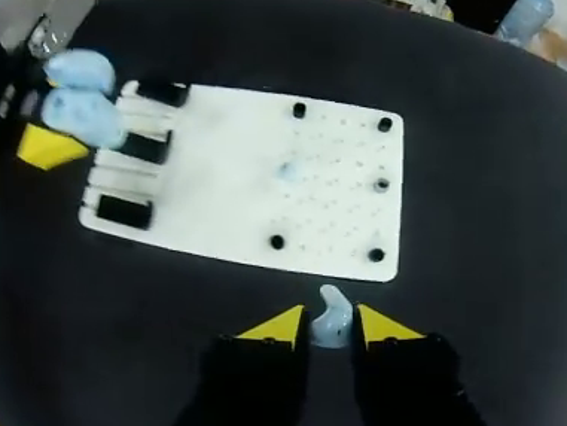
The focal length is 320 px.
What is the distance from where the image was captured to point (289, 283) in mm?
253

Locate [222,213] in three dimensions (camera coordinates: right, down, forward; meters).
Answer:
(-0.052, 0.001, 0.263)

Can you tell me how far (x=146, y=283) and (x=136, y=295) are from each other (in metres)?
0.016

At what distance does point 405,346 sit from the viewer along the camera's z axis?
0.082 metres

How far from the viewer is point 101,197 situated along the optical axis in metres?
0.246

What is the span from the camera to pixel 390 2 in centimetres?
123.2

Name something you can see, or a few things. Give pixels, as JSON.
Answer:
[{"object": "small pale earbud", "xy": [331, 318]}]

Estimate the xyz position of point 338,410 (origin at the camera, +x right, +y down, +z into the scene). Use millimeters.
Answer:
(39, 169, 228)

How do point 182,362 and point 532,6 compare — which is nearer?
point 182,362

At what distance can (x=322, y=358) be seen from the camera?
239mm

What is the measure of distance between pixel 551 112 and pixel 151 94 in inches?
19.07

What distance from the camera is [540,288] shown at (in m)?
0.240

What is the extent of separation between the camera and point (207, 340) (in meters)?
0.244

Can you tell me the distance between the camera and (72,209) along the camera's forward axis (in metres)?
0.272

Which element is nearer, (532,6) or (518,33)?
(532,6)

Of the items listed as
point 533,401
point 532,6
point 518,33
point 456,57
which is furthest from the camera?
point 518,33

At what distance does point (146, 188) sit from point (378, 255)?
21.2 centimetres

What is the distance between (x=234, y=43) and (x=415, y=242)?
0.921 ft
